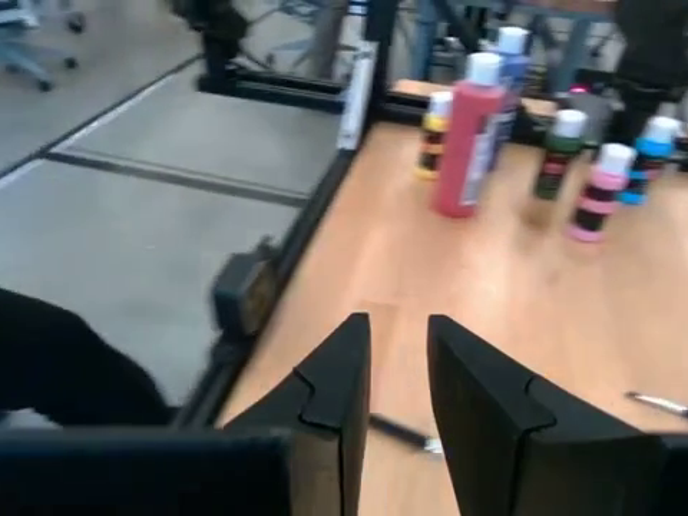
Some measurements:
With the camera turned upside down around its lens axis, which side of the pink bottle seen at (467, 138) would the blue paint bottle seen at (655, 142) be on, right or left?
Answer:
Left
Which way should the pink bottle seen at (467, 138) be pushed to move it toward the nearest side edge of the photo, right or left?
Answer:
Right
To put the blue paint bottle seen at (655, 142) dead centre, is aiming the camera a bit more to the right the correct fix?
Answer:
Yes
